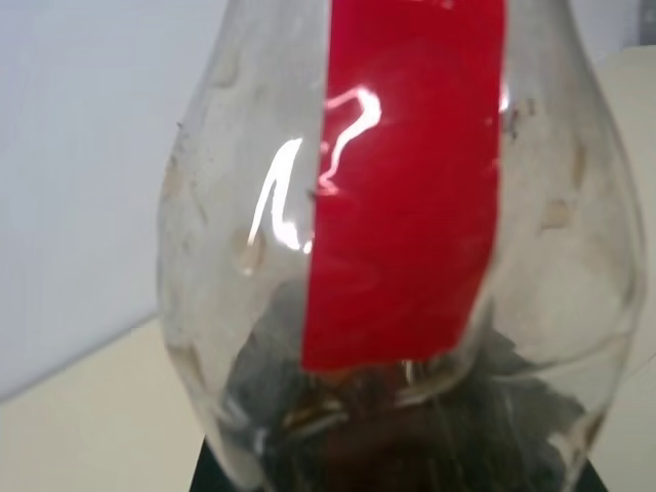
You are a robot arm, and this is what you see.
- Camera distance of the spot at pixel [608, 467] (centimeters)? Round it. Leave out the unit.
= 22
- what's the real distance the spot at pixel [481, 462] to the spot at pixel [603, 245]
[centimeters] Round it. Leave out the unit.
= 18
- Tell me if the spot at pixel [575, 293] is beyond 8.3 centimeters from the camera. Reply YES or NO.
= YES
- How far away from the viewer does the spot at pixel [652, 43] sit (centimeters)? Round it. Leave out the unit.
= 75
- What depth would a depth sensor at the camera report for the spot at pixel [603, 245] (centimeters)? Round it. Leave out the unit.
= 19
